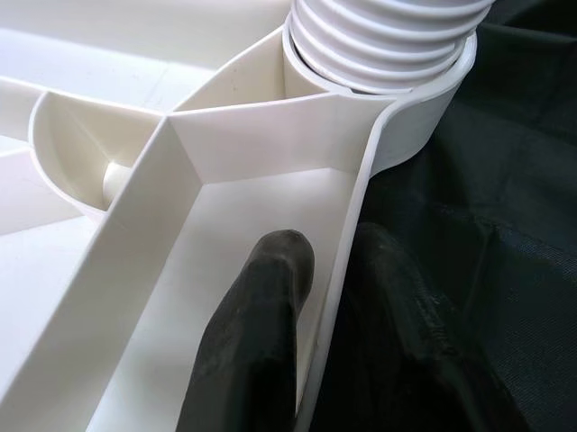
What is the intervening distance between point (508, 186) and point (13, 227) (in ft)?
0.564

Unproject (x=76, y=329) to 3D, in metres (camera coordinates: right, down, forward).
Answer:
(-0.054, 0.029, 0.092)

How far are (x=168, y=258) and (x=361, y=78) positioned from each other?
3.38 inches

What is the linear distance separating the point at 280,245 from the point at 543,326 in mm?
73

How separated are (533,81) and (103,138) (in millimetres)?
157

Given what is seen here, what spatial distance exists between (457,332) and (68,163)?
11.9 cm

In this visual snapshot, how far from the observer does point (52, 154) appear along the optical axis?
111 mm

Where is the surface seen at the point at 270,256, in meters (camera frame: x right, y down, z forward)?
(-0.004, 0.009, 0.075)

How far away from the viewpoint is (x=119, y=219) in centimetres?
10.1

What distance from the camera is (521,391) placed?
0.091 m

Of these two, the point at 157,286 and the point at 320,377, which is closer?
the point at 320,377

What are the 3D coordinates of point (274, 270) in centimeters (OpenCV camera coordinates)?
(-0.3, 1.0, 7.0)

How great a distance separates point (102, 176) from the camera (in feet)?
0.434

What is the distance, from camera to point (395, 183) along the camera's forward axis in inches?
4.84

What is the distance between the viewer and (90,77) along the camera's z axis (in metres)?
0.168

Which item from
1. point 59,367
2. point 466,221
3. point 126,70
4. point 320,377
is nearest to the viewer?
point 320,377

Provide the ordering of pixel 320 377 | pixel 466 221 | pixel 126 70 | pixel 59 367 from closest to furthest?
pixel 320 377 → pixel 59 367 → pixel 466 221 → pixel 126 70

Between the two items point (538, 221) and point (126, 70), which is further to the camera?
point (126, 70)

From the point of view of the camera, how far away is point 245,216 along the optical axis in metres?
0.133

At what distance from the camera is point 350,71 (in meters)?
0.096

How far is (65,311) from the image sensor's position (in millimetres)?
88

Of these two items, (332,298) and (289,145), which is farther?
(289,145)

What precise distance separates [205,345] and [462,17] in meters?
0.085
